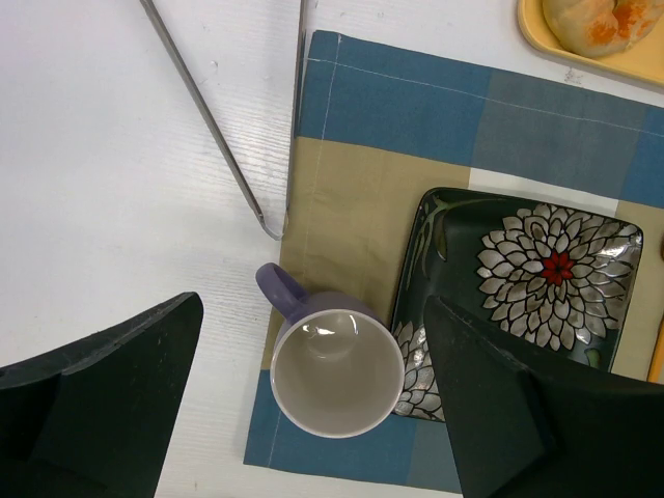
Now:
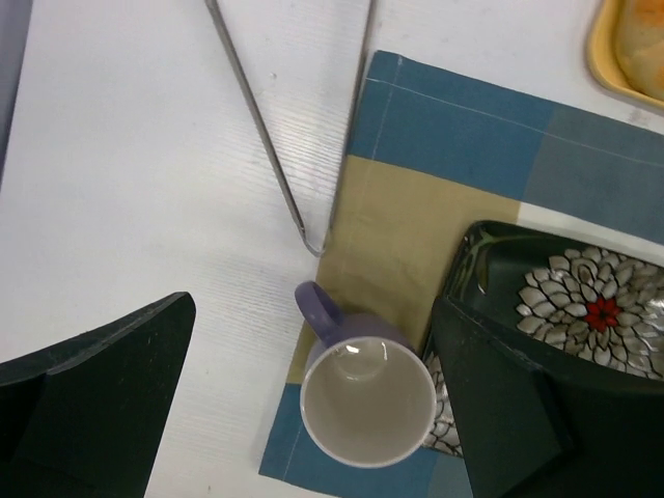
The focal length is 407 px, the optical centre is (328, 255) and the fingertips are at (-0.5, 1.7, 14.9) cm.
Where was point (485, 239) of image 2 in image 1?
[439, 206]
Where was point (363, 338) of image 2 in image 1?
[327, 312]
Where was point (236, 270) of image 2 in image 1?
[198, 263]
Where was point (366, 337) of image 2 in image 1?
[330, 310]
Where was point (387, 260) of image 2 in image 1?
[347, 237]
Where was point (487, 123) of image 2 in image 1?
[430, 94]
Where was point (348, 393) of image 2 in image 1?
[320, 371]
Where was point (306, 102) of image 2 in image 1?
[251, 88]
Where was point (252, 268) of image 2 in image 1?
[214, 259]
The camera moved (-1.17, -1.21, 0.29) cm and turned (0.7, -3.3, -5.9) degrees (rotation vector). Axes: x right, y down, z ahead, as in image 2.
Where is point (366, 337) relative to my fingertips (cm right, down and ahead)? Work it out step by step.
Same point in image 1: (330, 310)
Lens distortion: small
Without the rotation = (330, 310) rotated by (-0.7, 3.3, 5.9) degrees = (348, 316)
Parallax in y = 316 − 337 = -21 px
Pixels from centre = 316 − 255 = 61 px
Depth = (focal length × move down − pixels from centre × move ahead) ÷ parallax = (407 × (-1.21) − 61 × 0.29) ÷ (-21) = (-492.47 − 17.69) ÷ (-21) = -510.16 ÷ (-21) = 24.3 cm
Right of the camera = (x − centre x) × depth ÷ focal length = (366 − 328) × 24.3 ÷ 407 = 2.3 cm
Down from the camera = (y − centre y) × depth ÷ focal length = (337 − 255) × 24.3 ÷ 407 = 4.9 cm
From the fingertips = (right, down, depth) − fingertips = (2.3, 4.9, 24.3) − (-0.5, 1.7, 14.9) = (2.8, 3.2, 9.4) cm
Between the fingers? no
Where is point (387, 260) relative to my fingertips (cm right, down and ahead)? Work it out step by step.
Same point in image 1: (347, 237)
Lens distortion: small
Without the rotation = (347, 237) rotated by (-0.7, 3.3, 5.9) degrees = (372, 245)
Parallax in x = 372 − 387 = -15 px
Pixels from centre = 372 − 328 = 44 px
Depth = (focal length × move right − pixels from centre × move ahead) ÷ parallax = (407 × (-1.17) − 44 × 0.29) ÷ (-15) = (-476.19 − 12.76) ÷ (-15) = -488.95 ÷ (-15) = 32.6 cm
Right of the camera = (x − centre x) × depth ÷ focal length = (387 − 328) × 32.6 ÷ 407 = 4.7 cm
Down from the camera = (y − centre y) × depth ÷ focal length = (260 − 255) × 32.6 ÷ 407 = 0.4 cm
From the fingertips = (right, down, depth) − fingertips = (4.7, 0.4, 32.6) − (-0.5, 1.7, 14.9) = (5.2, -1.3, 17.7) cm
Between the fingers? no
